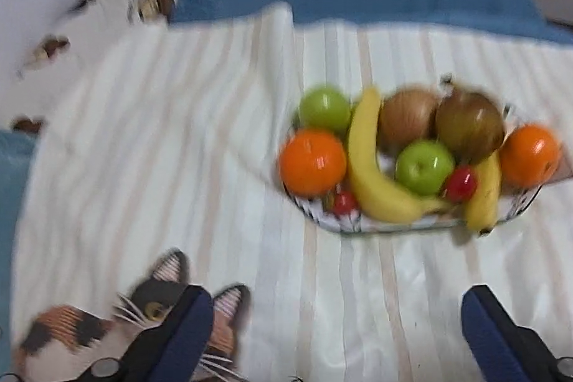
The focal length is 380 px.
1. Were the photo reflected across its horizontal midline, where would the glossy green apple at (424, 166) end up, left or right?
right
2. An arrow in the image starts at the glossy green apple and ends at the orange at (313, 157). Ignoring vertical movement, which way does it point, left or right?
left
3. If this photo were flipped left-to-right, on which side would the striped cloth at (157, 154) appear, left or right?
right
